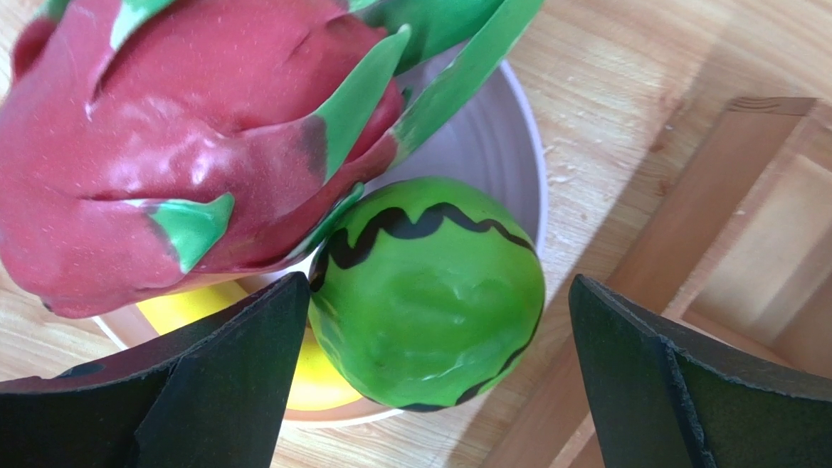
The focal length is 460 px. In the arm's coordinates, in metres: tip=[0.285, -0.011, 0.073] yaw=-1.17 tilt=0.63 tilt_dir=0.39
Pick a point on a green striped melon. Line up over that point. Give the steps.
Green striped melon: pixel (430, 289)
Where the gripper would land: (439, 287)
Gap right in the picture ≈ -0.003 m
Gap up in the picture ≈ 0.005 m
Picture right, in the arm's axes = (cos(yaw), sin(yaw)) = (cos(-1.17), sin(-1.17)) = (0.390, -0.921)
Picture up, in the arm's axes = (-sin(yaw), cos(yaw)) = (0.921, 0.390)
Move = gap right × picture right + gap up × picture up = -0.003 × (0.390, -0.921) + 0.005 × (0.921, 0.390) = (0.003, 0.005) m
Goal = tip + move = (0.285, -0.011) + (0.003, 0.005) = (0.288, -0.006) m
Length of the move = √(0.003² + 0.005²) = 0.006 m
Lined up before the move (within 0.02 m)? 0.006 < 0.02, so yes
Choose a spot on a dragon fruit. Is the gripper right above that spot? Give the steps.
Dragon fruit: pixel (172, 129)
Where the gripper would land: (439, 287)
Gap right in the picture ≈ -0.063 m
Gap up in the picture ≈ 0.051 m
Picture right, in the arm's axes = (cos(yaw), sin(yaw)) = (cos(-1.17), sin(-1.17)) = (0.390, -0.921)
Picture up, in the arm's axes = (-sin(yaw), cos(yaw)) = (0.921, 0.390)
Move = gap right × picture right + gap up × picture up = -0.063 × (0.390, -0.921) + 0.051 × (0.921, 0.390) = (0.022, 0.078) m
Goal = tip + move = (0.285, -0.011) + (0.022, 0.078) = (0.307, 0.067) m
Length of the move = √(0.022² + 0.078²) = 0.081 m
Lined up (within 0.02 m)? 0.081 ≥ 0.02, so no
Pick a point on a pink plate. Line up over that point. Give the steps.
Pink plate: pixel (494, 151)
Where the gripper would land: (439, 287)
Gap right in the picture ≈ 0.021 m
Gap up in the picture ≈ 0.040 m
Picture right, in the arm's axes = (cos(yaw), sin(yaw)) = (cos(-1.17), sin(-1.17)) = (0.390, -0.921)
Picture up, in the arm's axes = (-sin(yaw), cos(yaw)) = (0.921, 0.390)
Move = gap right × picture right + gap up × picture up = 0.021 × (0.390, -0.921) + 0.040 × (0.921, 0.390) = (0.045, -0.004) m
Goal = tip + move = (0.285, -0.011) + (0.045, -0.004) = (0.330, -0.015) m
Length of the move = √(0.045² + (-0.004)²) = 0.045 m
Lined up before the move (within 0.02 m)? 0.045 ≥ 0.02, so no
